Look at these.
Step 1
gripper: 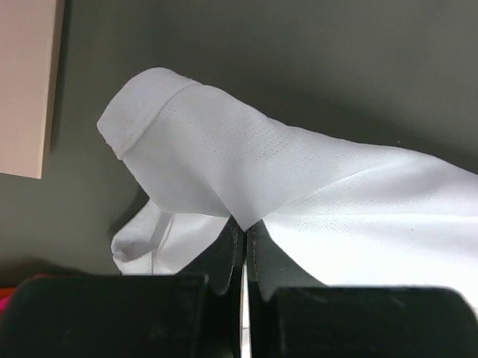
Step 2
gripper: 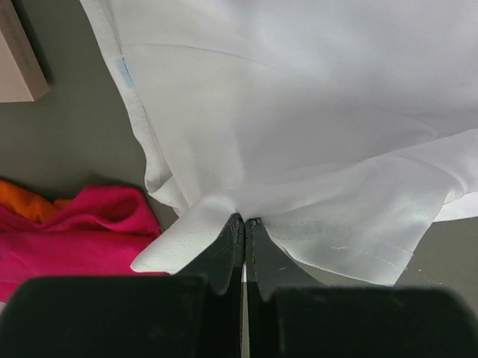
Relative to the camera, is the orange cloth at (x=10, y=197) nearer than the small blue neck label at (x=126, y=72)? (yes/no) no
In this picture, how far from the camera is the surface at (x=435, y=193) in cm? 18
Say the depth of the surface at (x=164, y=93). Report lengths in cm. 21
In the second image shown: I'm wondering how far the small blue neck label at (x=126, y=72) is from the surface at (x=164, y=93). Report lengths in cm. 3
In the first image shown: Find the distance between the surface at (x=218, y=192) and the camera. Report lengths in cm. 14
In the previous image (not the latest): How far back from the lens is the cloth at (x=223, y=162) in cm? 14
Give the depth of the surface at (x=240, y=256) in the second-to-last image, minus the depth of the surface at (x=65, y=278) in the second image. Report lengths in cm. 6
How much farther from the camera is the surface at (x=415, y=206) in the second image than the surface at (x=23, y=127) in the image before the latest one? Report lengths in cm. 3
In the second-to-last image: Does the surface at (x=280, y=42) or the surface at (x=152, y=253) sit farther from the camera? surface at (x=152, y=253)
